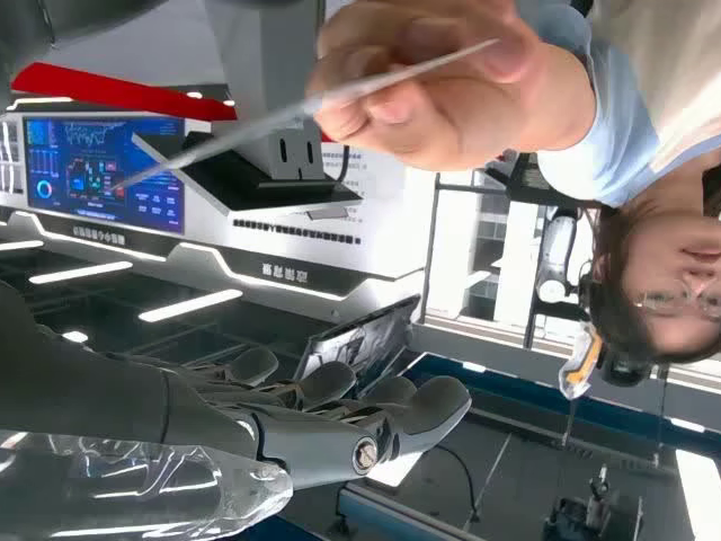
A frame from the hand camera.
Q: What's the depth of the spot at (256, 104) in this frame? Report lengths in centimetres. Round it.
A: Looks like 101 centimetres.
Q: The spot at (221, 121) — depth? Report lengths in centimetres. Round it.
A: Estimated at 103 centimetres.
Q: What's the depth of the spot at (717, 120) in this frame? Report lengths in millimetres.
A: The spot at (717, 120) sits about 702 millimetres away.
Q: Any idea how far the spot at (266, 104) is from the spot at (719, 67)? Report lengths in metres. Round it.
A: About 0.73 metres, straight-line.
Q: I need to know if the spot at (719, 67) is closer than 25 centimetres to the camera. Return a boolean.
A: False
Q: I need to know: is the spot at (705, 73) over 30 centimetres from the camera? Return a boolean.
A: True
